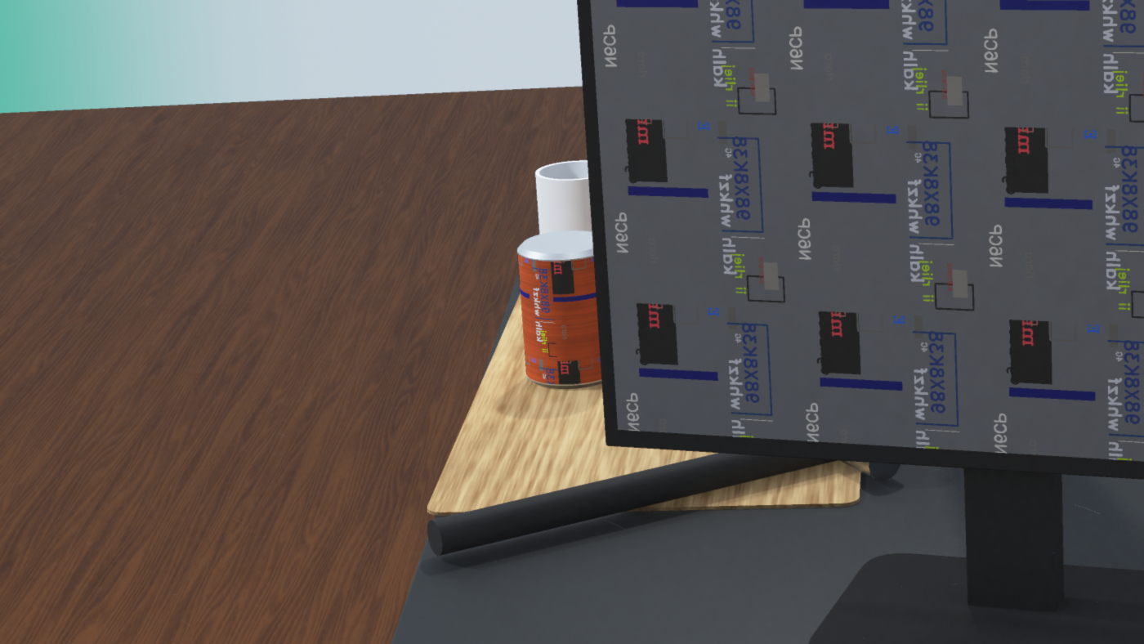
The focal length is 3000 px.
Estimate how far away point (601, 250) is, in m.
1.862
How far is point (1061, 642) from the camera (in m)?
1.792
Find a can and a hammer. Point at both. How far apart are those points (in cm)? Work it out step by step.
Can: at (560, 310), depth ≈ 231.9 cm
Hammer: at (617, 497), depth ≈ 205.5 cm
Difference across the image ≈ 13.5 cm
Depth difference = 231.9 - 205.5 = 26.4 cm
Total distance = sqrt(difference across the image^2 + depth difference^2) = sqrt(13.5^2 + 26.4^2) = 29.7 cm
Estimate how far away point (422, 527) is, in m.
4.257
